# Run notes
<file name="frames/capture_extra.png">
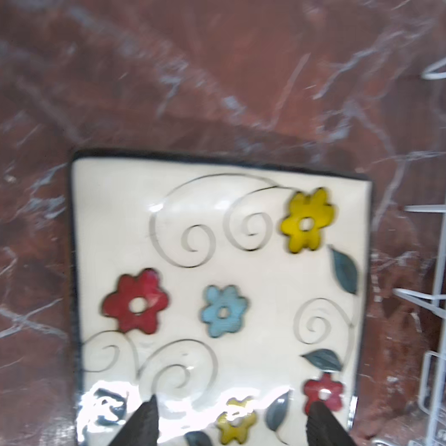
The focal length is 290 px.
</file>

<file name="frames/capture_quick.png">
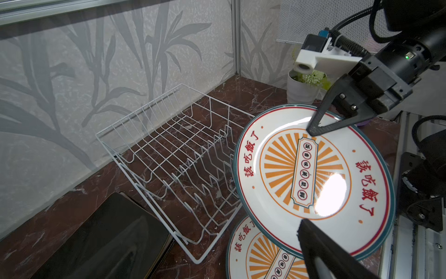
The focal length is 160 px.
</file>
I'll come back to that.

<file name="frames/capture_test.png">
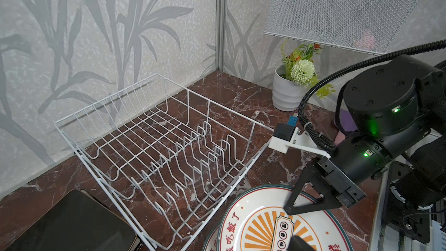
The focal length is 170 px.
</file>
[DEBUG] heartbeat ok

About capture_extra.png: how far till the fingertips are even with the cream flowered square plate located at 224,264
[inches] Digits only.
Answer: 4.2
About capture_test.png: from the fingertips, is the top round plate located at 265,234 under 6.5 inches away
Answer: no
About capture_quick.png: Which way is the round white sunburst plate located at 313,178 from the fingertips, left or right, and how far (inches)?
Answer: 5.2 to the right
